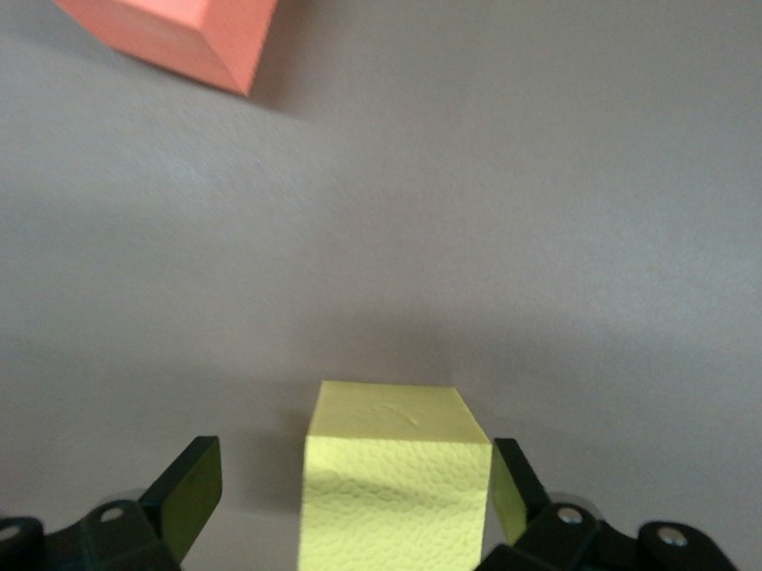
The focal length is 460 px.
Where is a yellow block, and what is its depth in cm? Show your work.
Location: (398, 455)
Opposite edges: (304, 475), (487, 484)
Apparent size = sqrt((487 - 304)^2 + (484 - 475)^2) = 183 px
True size ≈ 6.0 cm
Depth = focal length * true size / apparent size = 460 * 6.0 / 183 = 15.1 cm
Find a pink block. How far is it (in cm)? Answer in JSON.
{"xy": [207, 41], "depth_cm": 14.8}
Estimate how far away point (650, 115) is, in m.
0.205
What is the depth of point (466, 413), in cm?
18.0
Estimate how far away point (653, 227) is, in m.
0.209
